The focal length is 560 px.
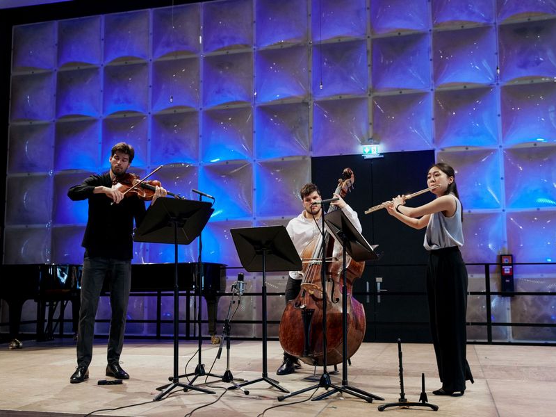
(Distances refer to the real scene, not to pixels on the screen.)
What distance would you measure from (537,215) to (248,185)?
12.8ft

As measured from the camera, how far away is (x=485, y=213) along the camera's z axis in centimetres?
743

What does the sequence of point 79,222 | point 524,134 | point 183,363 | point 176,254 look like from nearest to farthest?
point 176,254 → point 183,363 → point 524,134 → point 79,222

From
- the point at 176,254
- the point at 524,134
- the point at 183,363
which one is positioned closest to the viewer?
the point at 176,254

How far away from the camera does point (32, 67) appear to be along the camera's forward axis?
9.18m

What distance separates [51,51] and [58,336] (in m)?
4.56

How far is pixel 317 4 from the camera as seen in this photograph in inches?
324

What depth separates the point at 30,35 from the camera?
924 cm

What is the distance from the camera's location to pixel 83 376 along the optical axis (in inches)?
168

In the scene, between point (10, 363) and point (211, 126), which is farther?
point (211, 126)

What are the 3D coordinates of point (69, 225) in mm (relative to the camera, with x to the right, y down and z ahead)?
(-3254, 265, 8769)

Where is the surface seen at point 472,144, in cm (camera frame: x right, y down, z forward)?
(260, -85, 755)

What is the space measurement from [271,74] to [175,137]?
5.66 ft

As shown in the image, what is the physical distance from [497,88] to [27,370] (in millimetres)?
6506

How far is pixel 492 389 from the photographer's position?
393 cm

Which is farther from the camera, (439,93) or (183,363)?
(439,93)

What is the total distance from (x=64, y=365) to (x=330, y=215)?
3.15 m

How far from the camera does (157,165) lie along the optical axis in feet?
28.0

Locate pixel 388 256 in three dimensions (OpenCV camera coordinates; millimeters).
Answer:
(1491, 654, 7646)

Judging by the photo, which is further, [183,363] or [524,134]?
[524,134]

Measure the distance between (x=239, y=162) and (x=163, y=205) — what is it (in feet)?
15.1

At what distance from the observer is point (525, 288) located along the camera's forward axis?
7223 mm

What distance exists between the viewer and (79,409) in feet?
10.8
